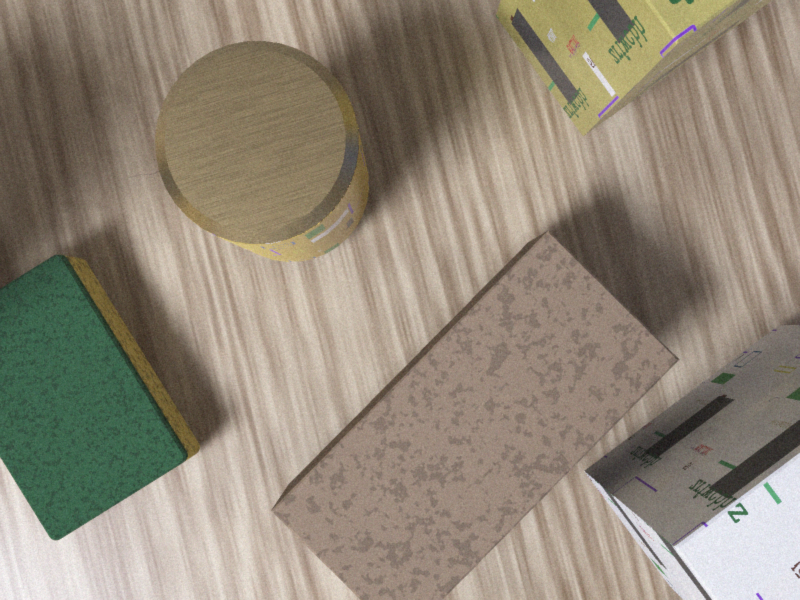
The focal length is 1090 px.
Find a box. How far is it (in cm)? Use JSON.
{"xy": [474, 429], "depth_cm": 40.5}
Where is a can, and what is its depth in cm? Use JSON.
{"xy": [264, 151], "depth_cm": 34.9}
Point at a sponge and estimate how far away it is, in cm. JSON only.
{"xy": [79, 399], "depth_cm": 43.6}
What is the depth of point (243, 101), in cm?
35.0
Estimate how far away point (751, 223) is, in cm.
47.1
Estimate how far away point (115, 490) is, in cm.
43.6
